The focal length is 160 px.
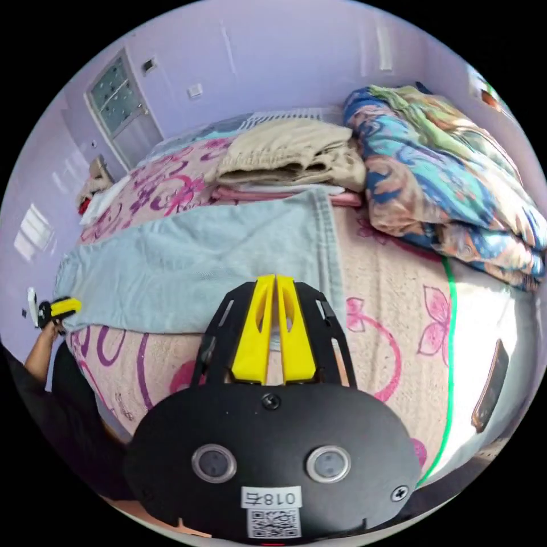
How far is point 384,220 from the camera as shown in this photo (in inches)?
7.64

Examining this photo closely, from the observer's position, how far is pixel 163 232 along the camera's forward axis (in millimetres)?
301

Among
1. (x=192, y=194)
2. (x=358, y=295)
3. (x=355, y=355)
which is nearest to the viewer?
(x=355, y=355)

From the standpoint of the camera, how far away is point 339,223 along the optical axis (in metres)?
0.26

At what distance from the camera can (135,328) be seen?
22.8cm

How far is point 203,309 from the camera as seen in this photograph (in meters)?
0.22

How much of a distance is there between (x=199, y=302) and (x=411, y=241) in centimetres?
35.9

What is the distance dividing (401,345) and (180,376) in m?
0.31

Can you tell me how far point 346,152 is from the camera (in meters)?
0.28

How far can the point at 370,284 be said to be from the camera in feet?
0.68

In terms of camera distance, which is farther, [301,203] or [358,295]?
[301,203]

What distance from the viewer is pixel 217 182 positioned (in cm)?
30.1

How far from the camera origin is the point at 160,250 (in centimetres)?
28.7

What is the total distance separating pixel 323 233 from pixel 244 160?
205 mm

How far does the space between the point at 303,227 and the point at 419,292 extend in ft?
0.70

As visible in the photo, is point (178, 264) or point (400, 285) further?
point (178, 264)

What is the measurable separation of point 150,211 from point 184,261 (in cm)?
30.6

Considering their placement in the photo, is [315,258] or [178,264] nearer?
[315,258]

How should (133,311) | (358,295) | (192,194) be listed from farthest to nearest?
(192,194) > (133,311) > (358,295)

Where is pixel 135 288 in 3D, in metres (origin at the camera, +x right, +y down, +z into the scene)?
(-0.297, 0.022, 0.265)

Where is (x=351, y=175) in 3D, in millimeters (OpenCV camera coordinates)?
(138, -184, 236)

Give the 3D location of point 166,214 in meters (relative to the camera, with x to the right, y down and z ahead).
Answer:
(-0.294, -0.172, 0.358)

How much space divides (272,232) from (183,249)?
0.593ft
